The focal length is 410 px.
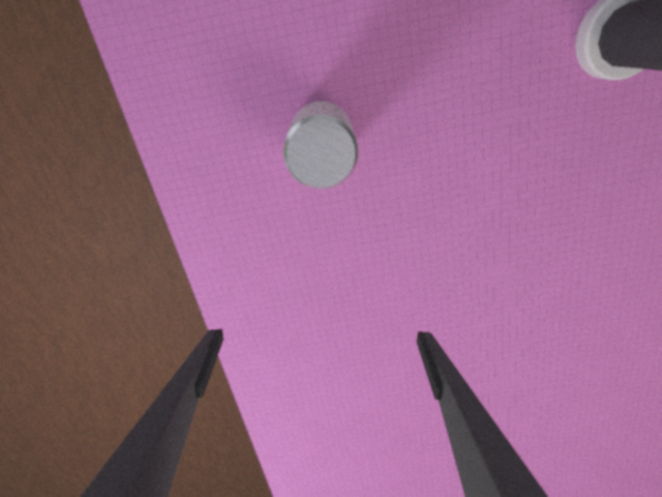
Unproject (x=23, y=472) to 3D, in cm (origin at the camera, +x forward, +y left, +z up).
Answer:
(177.6, 132.1, -96.1)

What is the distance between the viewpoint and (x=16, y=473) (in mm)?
1778

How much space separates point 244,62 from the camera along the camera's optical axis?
46.6 centimetres

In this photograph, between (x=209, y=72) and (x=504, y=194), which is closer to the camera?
(x=209, y=72)

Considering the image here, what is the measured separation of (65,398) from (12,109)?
1073 mm

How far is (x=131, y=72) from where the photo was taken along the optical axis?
0.469 metres

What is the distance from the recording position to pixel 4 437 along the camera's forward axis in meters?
1.681

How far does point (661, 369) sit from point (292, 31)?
2.499ft

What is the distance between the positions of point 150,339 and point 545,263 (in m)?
1.335

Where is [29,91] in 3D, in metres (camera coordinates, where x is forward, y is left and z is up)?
(1.109, 0.808, 0.420)

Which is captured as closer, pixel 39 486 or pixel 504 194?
pixel 504 194

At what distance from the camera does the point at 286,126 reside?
498 mm

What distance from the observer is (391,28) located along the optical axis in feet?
1.489

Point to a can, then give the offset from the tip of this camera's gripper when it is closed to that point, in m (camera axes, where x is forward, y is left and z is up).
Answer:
(321,146), offset (0.258, 0.006, 0.128)

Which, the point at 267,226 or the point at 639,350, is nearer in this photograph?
the point at 267,226

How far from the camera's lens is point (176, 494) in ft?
6.094

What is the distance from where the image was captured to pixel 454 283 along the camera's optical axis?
1.964 ft

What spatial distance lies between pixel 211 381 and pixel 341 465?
93.6 centimetres
